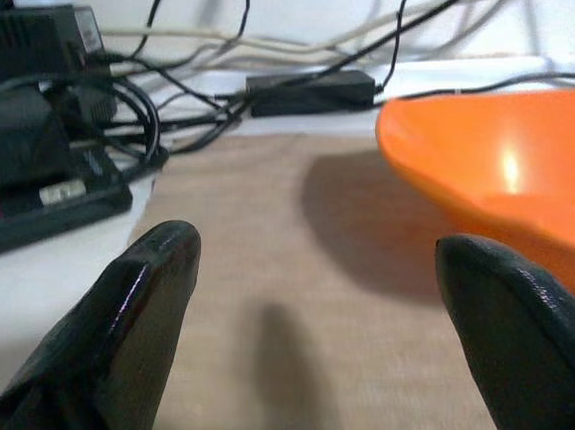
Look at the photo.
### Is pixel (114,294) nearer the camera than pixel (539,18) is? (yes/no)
yes

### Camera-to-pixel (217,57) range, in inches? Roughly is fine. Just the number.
17

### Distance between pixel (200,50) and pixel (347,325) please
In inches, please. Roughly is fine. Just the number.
14

